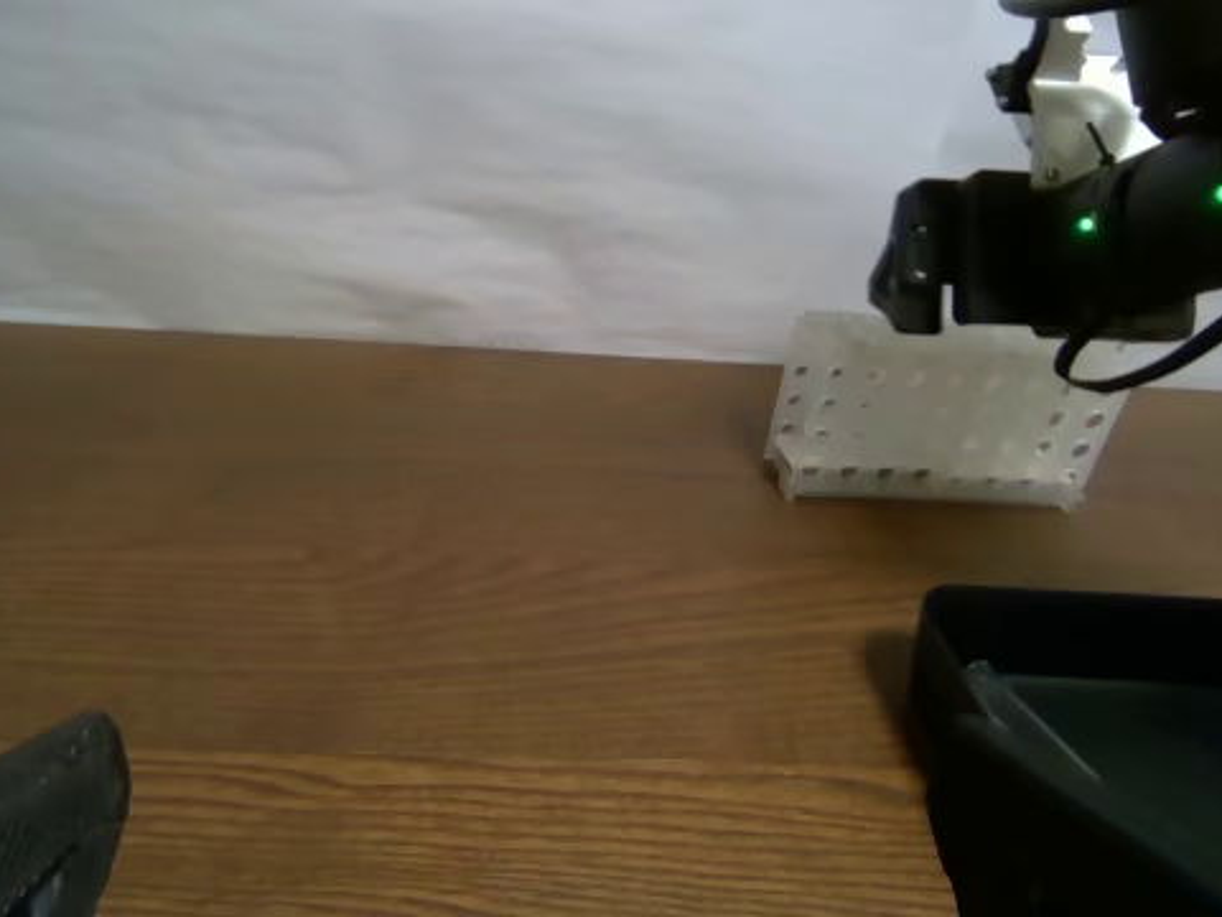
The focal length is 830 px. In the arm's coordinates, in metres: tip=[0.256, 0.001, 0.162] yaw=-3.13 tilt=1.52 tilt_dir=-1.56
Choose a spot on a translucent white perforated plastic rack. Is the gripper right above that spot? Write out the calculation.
Translucent white perforated plastic rack: at (922, 419)
Spot straight below the gripper: below the image
Offset right in the image ≈ 0.218 m
Offset up in the image ≈ 0.349 m
Image right, in the arm's axes = (cos(yaw), sin(yaw)) = (cos(-3.13), sin(-3.13)) = (-1.000, -0.012)
Image up, in the arm's axes = (-sin(yaw), cos(yaw)) = (0.012, -1.000)
Move = offset right × image right + offset up × image up = 0.218 × (-1.000, -0.012) + 0.349 × (0.012, -1.000) = (-0.214, -0.352) m
New position = tip + move = (0.256, 0.001) + (-0.214, -0.352) = (0.042, -0.351) m
Length of the move = √((-0.214)² + (-0.352)²) = 0.412 m
Lined up (within 0.02 m)? 0.412 ≥ 0.02, so no
